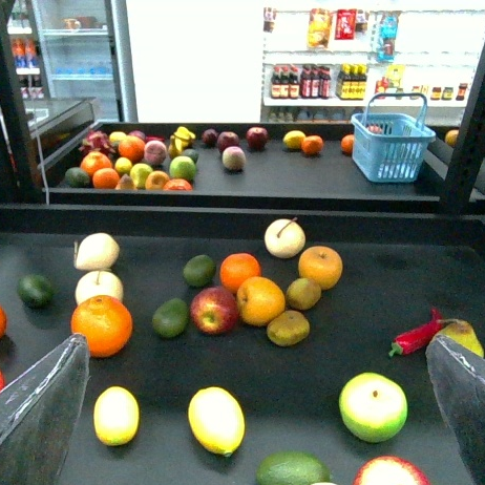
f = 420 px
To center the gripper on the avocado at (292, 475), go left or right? right
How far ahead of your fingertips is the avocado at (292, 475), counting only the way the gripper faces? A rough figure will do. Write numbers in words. two hundred four millimetres
